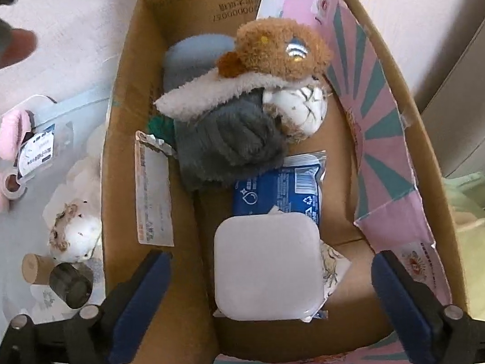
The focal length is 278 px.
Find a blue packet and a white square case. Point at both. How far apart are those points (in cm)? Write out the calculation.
Blue packet: pixel (282, 187), depth ~ 19.0 cm
White square case: pixel (266, 266), depth ~ 13.4 cm
Gap in the image plane ~ 3.9 cm
Depth gap = 19.0 - 13.4 = 5.6 cm
Distance = sqrt(gap in the image plane**2 + depth gap**2) = sqrt(3.9**2 + 5.6**2) = 6.8 cm
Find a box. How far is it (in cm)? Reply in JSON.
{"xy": [124, 124], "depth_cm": 14.2}
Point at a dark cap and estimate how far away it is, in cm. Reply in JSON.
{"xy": [70, 284], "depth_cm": 18.3}
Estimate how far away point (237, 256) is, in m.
0.14
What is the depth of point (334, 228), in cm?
18.6
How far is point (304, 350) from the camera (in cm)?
16.0
